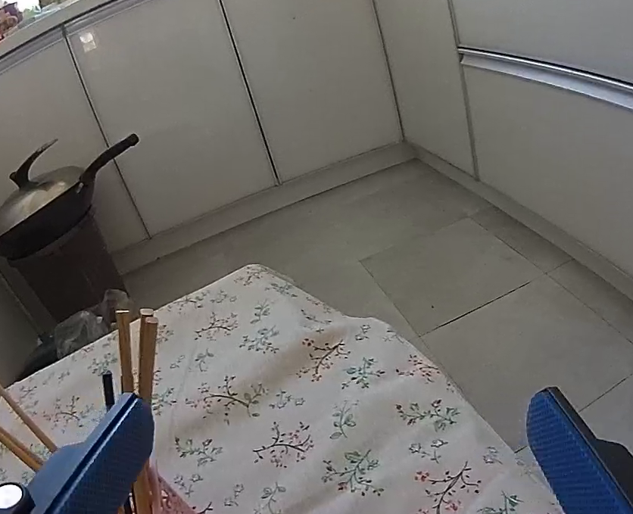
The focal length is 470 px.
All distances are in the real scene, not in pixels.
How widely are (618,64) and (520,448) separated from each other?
1.843 feet

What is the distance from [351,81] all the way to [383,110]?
0.14m

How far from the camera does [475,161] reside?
1034 millimetres

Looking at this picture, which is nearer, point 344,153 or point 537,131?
point 537,131

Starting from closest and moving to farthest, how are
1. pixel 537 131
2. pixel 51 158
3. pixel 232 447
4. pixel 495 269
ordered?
pixel 232 447, pixel 537 131, pixel 495 269, pixel 51 158

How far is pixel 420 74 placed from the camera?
3.633ft

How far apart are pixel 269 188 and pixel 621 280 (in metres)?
0.96

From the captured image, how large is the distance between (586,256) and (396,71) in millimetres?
736

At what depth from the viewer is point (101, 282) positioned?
1045 mm

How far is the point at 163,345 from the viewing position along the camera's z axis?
1.793 feet

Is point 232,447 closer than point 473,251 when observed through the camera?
Yes

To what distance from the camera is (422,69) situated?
107.6 centimetres

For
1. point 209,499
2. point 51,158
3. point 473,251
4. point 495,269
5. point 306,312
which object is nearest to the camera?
point 209,499

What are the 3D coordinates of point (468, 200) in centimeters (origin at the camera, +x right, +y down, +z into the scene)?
(39.6, -14.8, 117.3)

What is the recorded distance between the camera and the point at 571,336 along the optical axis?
0.71 m

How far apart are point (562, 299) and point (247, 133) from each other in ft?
2.94

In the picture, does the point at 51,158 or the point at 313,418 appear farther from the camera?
the point at 51,158

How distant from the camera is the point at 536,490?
29.4 centimetres

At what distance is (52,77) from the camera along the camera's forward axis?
99.6cm

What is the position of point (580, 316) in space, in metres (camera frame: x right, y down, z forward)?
(0.473, 0.106, 0.739)

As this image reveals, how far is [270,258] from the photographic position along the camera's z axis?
1198 mm

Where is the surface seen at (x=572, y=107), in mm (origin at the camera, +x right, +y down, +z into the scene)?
(409, -245, 643)

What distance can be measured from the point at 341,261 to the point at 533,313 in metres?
0.47
